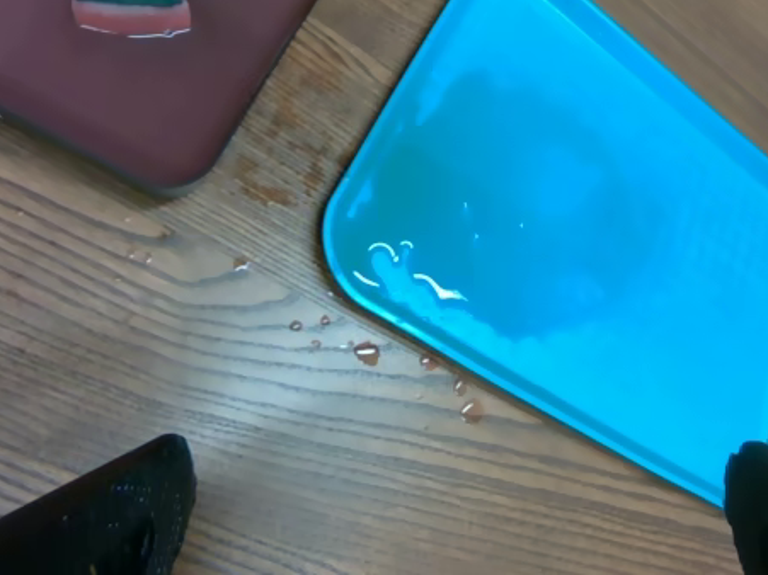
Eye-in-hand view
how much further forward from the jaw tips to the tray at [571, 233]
Approx. 29.9 cm.
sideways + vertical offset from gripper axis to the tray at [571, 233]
Right by 7.9 cm and down by 8.0 cm.
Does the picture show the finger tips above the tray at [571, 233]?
No.
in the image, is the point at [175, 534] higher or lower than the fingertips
Lower.
